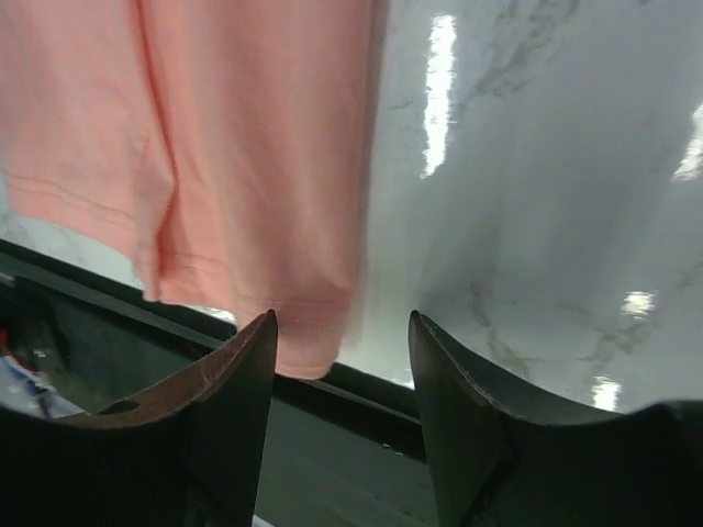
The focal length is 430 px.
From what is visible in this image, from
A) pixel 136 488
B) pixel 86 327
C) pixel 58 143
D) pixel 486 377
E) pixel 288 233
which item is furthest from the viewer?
pixel 86 327

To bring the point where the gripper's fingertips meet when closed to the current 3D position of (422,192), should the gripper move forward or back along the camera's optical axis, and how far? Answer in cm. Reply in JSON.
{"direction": "back", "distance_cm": 1.9}

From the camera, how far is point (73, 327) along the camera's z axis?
30.2 centimetres

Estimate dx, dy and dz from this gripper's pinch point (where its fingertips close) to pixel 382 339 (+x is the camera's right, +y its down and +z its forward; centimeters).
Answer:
(1.4, 0.8, 1.4)

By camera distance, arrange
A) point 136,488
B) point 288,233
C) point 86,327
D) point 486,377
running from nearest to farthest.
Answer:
point 136,488
point 486,377
point 288,233
point 86,327

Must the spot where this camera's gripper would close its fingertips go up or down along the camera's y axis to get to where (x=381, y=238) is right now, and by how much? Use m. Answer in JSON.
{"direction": "up", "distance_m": 0.029}

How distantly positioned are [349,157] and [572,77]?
6.3cm

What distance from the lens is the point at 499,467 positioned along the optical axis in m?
0.064

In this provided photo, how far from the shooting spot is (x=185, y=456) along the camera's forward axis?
66mm

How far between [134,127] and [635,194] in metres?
0.176

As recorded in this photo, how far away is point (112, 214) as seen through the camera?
205mm

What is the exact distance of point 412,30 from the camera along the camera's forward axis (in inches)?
4.40

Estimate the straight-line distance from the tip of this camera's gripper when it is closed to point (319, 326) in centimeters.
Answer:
1.3

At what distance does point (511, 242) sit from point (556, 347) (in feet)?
0.118

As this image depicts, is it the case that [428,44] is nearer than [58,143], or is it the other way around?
[428,44]

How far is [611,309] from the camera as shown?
116mm

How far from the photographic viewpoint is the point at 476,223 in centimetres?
12.5

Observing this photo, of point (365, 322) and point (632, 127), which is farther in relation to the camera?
point (365, 322)

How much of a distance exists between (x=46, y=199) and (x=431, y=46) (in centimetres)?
21.5

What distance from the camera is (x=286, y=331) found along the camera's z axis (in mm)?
160

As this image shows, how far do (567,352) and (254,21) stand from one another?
0.136 meters

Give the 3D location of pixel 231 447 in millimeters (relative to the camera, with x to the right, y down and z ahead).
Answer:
(-25, 39, 91)

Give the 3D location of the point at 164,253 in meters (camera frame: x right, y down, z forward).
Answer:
(-0.082, -0.005, 0.189)

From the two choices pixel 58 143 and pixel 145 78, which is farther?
pixel 58 143

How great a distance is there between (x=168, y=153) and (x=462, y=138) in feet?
0.378

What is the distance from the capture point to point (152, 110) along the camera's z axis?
16.2cm

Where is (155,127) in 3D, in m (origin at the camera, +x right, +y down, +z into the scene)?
(-0.075, -0.053, 0.164)
